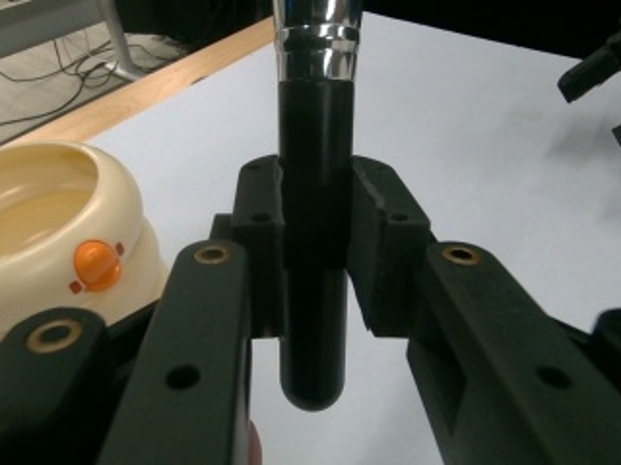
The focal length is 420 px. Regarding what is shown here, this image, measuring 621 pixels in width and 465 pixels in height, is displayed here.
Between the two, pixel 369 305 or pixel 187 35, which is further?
pixel 187 35

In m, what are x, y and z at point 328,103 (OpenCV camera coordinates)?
(0.004, -0.031, 0.100)

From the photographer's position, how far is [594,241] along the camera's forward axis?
11.29 inches

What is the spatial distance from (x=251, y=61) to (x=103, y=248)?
388mm

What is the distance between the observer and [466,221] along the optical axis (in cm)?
29.9

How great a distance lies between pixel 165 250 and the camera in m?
0.279

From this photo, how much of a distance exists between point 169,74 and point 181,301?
518 mm

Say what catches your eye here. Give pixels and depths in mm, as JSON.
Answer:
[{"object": "black handle", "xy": [315, 320], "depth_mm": 110}]

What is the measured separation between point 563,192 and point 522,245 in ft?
0.238

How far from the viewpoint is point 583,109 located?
40.7 cm

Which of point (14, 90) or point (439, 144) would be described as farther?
point (14, 90)

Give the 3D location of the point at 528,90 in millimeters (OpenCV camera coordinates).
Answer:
(219, -144, 433)

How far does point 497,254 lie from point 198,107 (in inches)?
11.94

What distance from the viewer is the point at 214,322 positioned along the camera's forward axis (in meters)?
0.063

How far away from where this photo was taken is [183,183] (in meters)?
0.330

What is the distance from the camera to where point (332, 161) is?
0.104m

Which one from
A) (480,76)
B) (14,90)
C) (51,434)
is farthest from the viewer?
(14,90)

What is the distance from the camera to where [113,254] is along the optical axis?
0.164 metres
